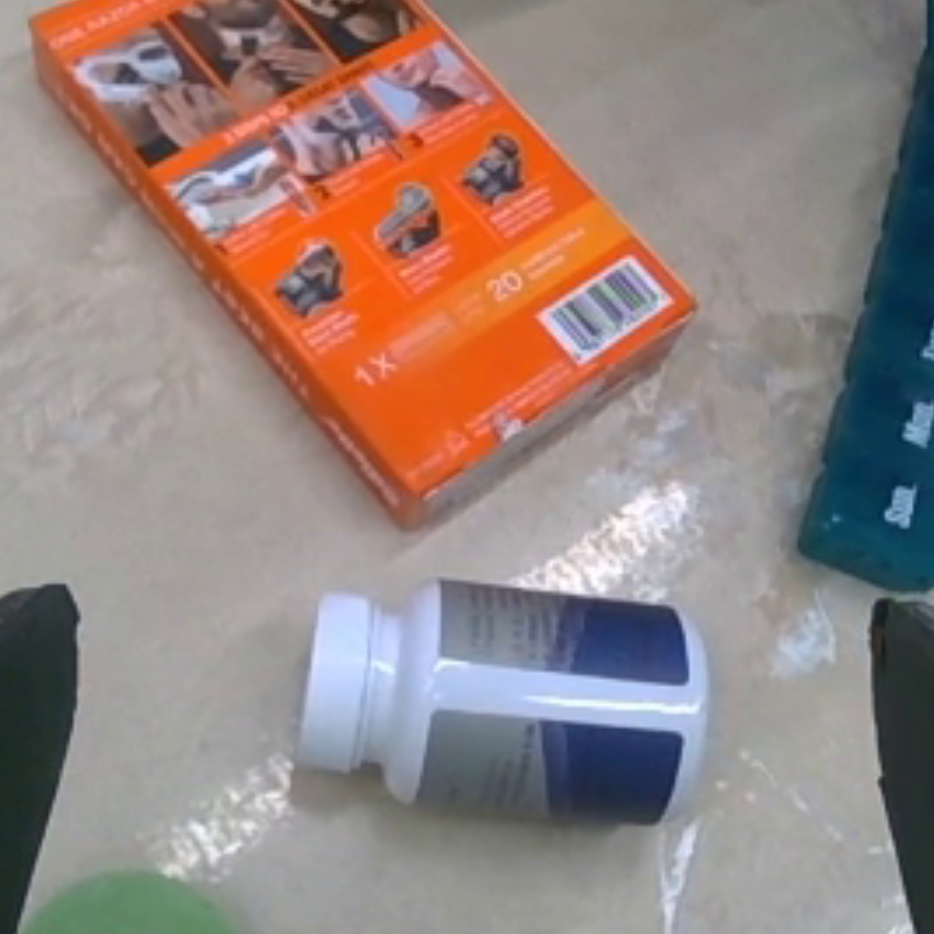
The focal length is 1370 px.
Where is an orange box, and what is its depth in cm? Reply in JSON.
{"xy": [393, 232], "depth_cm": 36.4}
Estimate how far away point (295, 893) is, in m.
0.309
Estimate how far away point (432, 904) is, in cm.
31.4
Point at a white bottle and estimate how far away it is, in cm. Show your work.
Position in the image: (526, 704)
Edge pixels: (310, 677), (703, 724)
Size in pixels = sqrt((703 - 310)^2 + (724 - 677)^2) = 396 px
Actual size ≈ 8.5 cm
Distance = focal length * actual size / size in pixels = 1370 * 8.5 / 396 = 29.4 cm
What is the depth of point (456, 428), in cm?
34.2
